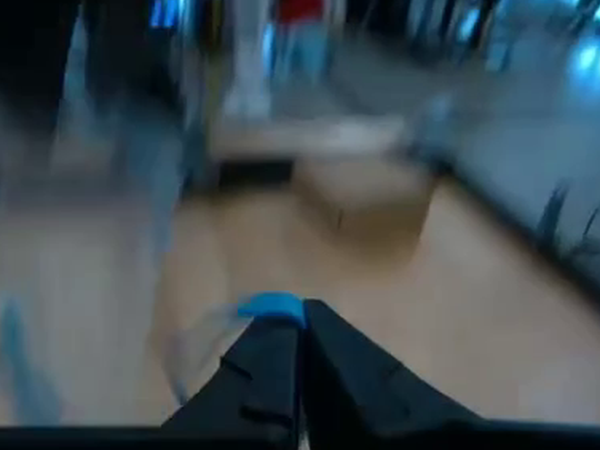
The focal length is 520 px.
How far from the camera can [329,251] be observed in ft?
1.676

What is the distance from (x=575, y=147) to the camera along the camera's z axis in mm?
3046

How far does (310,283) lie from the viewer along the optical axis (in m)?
0.464

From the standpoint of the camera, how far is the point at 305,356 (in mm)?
85

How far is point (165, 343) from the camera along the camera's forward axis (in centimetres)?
38.2

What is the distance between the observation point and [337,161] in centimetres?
56.9

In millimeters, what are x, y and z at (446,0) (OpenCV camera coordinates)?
(1215, -1890, 4546)

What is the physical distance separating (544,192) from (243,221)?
229.8cm

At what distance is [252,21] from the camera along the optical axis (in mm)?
3001

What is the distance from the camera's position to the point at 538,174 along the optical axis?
2696mm

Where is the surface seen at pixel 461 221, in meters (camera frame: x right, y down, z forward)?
(0.173, -0.004, 0.583)

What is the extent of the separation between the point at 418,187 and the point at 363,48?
4428 millimetres

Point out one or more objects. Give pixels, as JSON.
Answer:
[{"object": "single blue rubber band", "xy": [270, 305]}]

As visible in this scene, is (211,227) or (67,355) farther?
(211,227)

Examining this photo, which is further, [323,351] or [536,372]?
[536,372]

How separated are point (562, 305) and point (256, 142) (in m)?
0.410

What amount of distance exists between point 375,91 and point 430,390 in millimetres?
3863

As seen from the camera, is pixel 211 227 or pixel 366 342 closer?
pixel 366 342
